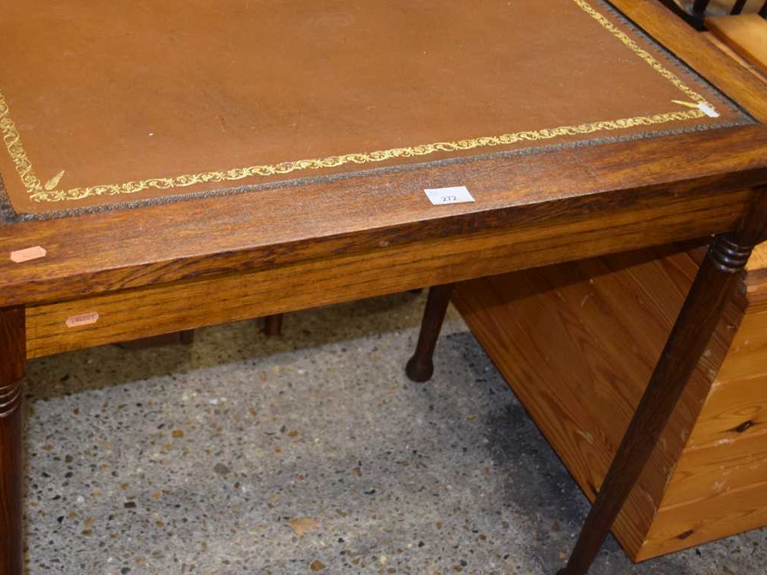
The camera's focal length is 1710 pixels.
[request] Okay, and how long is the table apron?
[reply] 0.66 m
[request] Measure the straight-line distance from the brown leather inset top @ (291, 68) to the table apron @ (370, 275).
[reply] 0.23 m
